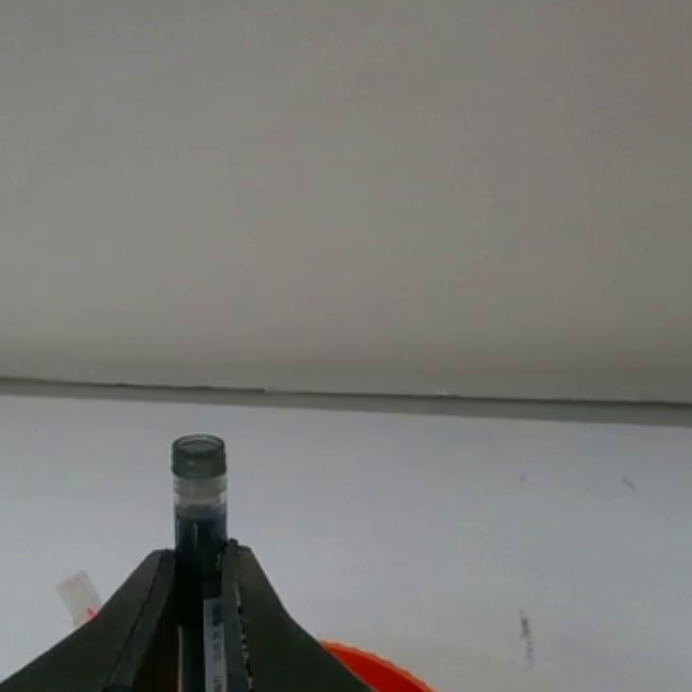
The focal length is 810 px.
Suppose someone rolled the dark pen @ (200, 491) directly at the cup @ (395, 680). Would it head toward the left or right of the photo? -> right
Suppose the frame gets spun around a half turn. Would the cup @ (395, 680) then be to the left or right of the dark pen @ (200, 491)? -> left
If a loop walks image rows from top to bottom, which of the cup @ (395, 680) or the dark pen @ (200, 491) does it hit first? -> the dark pen
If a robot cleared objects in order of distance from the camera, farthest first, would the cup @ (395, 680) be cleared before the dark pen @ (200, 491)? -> yes
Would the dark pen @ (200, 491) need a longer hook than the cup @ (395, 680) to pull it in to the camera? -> no
